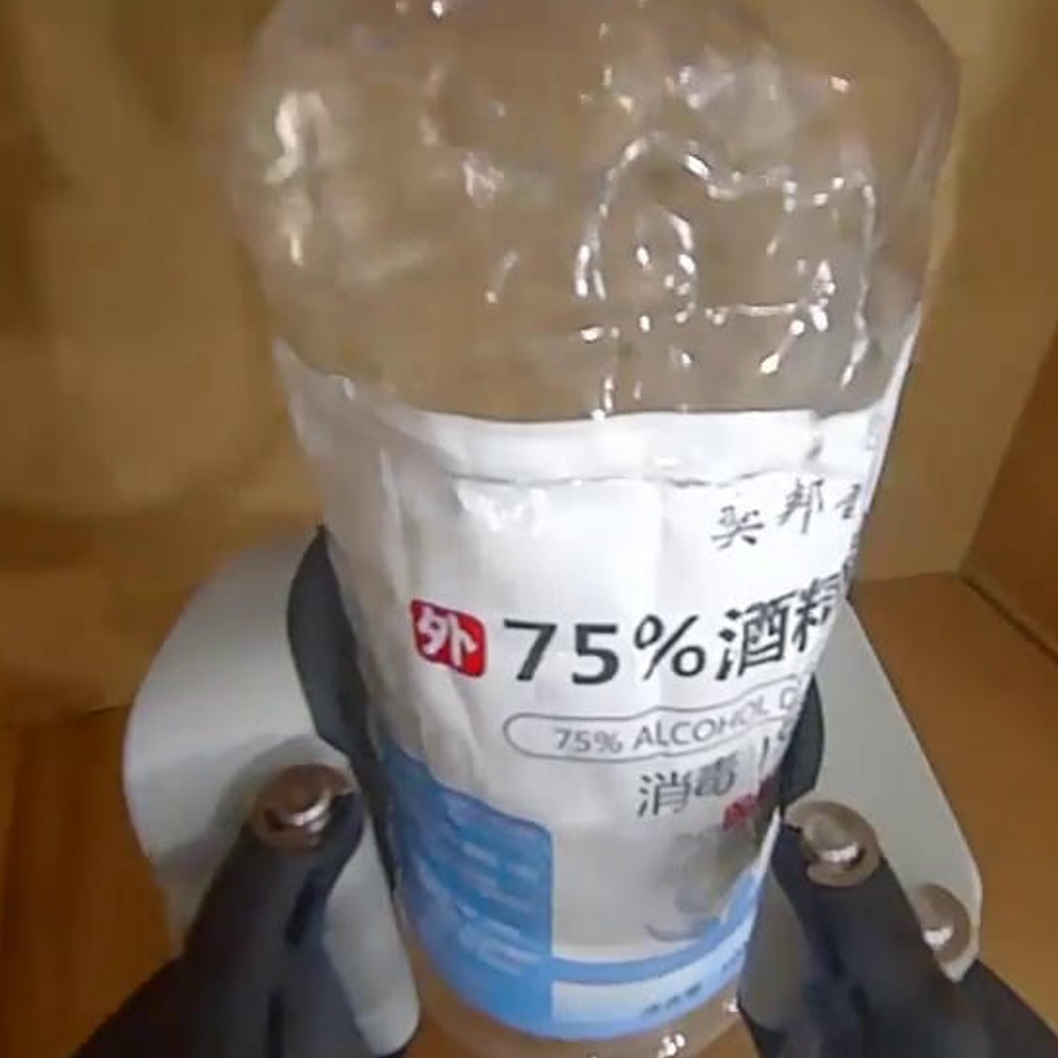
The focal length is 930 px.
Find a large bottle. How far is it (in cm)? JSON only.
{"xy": [589, 145], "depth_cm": 6.5}
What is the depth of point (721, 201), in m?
0.067
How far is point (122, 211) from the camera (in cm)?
17.2
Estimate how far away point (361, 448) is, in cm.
7.8
